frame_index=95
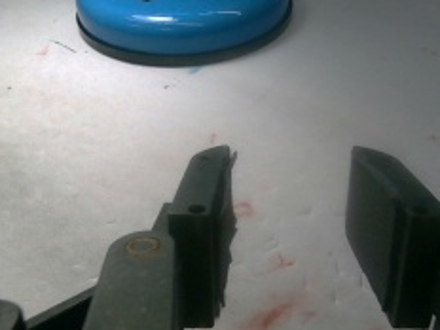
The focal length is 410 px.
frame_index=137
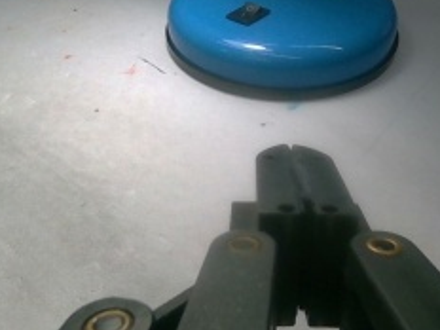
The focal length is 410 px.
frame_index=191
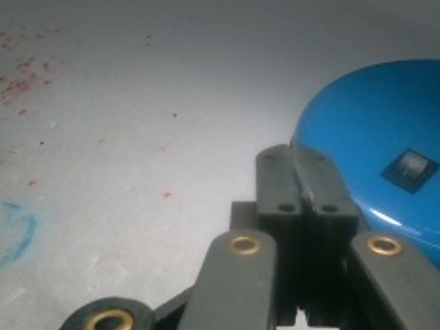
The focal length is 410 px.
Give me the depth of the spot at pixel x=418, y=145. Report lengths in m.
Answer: 0.170
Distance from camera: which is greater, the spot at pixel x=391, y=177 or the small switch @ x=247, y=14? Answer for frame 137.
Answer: small switch @ x=247, y=14
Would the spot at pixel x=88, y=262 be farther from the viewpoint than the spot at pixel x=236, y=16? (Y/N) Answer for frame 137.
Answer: N
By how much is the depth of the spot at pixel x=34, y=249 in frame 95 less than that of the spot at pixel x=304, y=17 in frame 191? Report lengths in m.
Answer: 0.172
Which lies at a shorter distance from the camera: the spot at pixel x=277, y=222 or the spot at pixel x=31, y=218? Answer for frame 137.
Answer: spot at pixel x=277, y=222
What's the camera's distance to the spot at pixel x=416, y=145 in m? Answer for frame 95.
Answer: 0.181
